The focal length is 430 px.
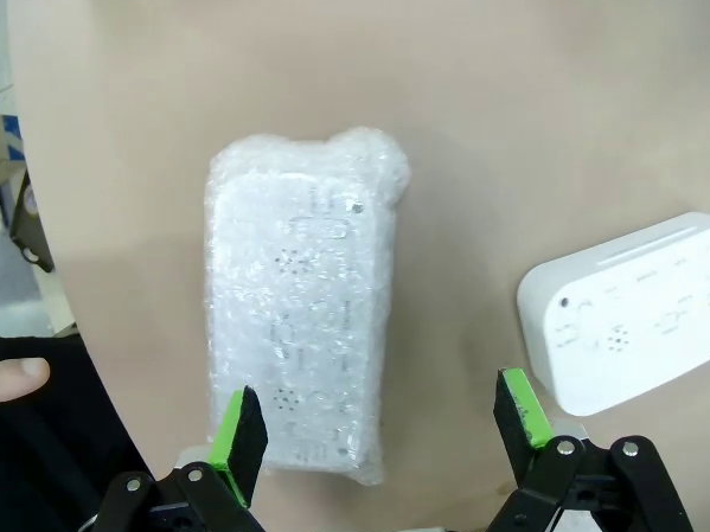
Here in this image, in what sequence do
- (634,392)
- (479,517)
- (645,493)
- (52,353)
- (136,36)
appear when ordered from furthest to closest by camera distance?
(52,353) → (479,517) → (136,36) → (634,392) → (645,493)

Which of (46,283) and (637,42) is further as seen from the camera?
(46,283)

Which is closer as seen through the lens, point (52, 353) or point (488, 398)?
point (488, 398)

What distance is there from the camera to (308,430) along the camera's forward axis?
18.6 centimetres

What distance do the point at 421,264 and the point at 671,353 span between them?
0.139 metres

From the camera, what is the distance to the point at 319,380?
0.597 ft

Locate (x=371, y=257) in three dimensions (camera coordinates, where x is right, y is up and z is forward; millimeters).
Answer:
(7, 3, 171)

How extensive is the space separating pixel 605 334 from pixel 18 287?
181.6 centimetres

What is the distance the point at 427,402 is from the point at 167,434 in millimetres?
175

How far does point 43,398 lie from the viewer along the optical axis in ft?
1.061

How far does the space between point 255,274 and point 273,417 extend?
6.8 centimetres

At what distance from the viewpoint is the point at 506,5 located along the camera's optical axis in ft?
0.633

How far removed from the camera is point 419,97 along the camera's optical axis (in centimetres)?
20.7

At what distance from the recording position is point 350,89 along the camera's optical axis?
0.690 ft

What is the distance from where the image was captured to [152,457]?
0.870 ft

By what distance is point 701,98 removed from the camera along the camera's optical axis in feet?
0.609

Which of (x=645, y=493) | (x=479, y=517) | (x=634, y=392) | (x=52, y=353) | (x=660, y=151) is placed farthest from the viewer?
(x=52, y=353)

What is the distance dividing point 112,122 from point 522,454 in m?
0.272

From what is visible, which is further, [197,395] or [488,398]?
[197,395]

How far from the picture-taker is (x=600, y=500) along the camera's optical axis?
3.27 inches

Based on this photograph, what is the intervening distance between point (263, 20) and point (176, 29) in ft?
0.186

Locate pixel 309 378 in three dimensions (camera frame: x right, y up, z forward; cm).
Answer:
(-2.0, -4.9, 18.2)

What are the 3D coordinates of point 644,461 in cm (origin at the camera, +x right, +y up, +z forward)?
(7.0, -4.7, 7.9)
